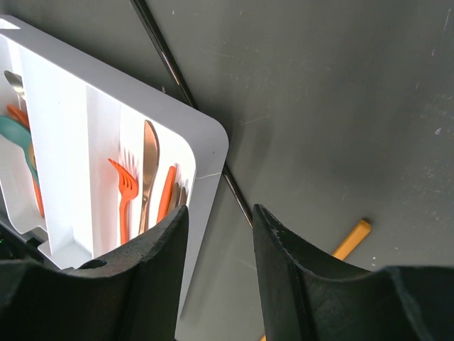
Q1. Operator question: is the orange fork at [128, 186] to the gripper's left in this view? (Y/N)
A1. Y

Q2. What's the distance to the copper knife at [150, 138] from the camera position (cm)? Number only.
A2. 20.8

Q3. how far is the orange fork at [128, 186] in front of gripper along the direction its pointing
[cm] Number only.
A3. 6.7

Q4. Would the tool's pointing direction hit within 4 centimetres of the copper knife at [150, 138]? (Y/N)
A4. N

